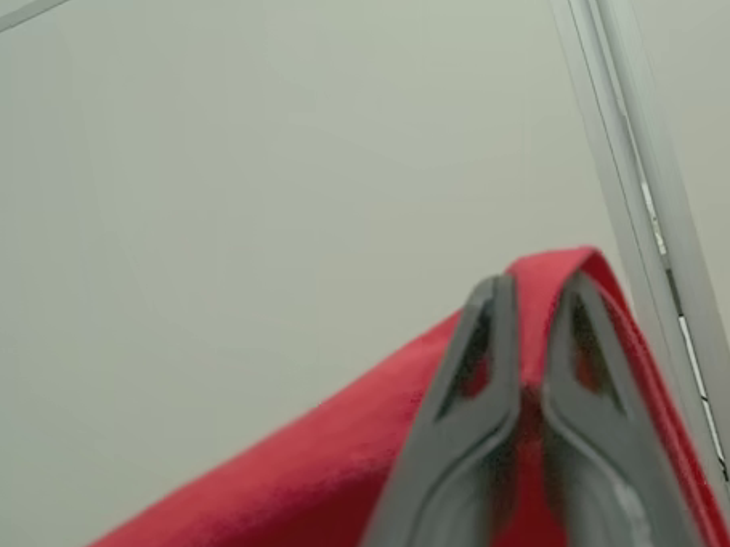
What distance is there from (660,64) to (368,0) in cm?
30.6

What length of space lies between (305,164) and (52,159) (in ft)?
1.107

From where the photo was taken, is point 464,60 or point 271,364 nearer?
point 464,60

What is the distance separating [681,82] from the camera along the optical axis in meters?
0.704

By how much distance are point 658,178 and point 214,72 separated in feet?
1.627

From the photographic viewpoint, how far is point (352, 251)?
2.747 ft

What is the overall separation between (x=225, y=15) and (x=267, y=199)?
209mm

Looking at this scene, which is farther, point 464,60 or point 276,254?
point 276,254

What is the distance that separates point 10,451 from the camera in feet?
3.454

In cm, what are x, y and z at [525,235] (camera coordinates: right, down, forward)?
(15.3, -3.7, 75.0)

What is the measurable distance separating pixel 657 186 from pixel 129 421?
2.111 feet

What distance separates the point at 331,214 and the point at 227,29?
0.239 m

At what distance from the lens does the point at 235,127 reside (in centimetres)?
89.5

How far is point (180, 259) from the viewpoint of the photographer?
3.061 feet

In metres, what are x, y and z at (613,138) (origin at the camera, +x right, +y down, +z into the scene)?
(0.233, -0.128, 0.718)

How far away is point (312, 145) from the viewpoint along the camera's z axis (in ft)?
2.798

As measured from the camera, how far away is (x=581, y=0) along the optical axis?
0.721 m

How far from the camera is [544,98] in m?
0.736

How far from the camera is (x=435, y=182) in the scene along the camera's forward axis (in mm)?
791

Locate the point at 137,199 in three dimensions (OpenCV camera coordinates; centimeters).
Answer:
(-25.2, -8.5, 95.6)
